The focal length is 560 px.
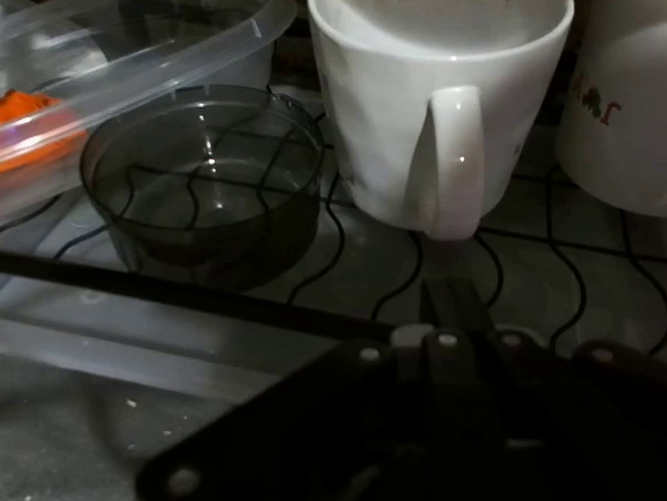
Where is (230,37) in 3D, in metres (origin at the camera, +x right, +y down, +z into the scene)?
(-0.051, -0.104, 0.276)

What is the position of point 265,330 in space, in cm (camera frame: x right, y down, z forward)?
(-2.9, 3.4, 24.1)

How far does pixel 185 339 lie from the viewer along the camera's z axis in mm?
243

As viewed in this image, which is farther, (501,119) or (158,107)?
(158,107)

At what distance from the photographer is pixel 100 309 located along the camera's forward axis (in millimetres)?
254

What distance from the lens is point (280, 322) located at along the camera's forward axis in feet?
0.683

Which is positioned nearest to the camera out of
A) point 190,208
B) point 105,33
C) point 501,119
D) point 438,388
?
point 438,388

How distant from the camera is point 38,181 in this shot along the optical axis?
10.88 inches

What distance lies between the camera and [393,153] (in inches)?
8.78

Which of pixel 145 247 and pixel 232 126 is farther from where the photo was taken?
pixel 232 126

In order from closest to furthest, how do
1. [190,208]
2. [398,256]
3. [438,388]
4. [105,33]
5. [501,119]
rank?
[438,388], [501,119], [398,256], [190,208], [105,33]

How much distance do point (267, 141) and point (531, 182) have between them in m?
0.144

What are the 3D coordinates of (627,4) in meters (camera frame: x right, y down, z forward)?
(0.121, -0.101, 0.229)

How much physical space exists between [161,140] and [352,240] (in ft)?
0.361

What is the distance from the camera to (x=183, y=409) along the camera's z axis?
259 mm

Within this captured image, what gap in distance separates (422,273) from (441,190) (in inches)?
2.63

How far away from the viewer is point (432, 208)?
204 mm

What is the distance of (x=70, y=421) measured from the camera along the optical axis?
10.16 inches

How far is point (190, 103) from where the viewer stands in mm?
280

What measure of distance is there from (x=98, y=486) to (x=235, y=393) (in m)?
0.082

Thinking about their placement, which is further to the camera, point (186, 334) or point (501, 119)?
point (186, 334)

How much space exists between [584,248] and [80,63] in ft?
1.131

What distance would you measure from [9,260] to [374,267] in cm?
15.1
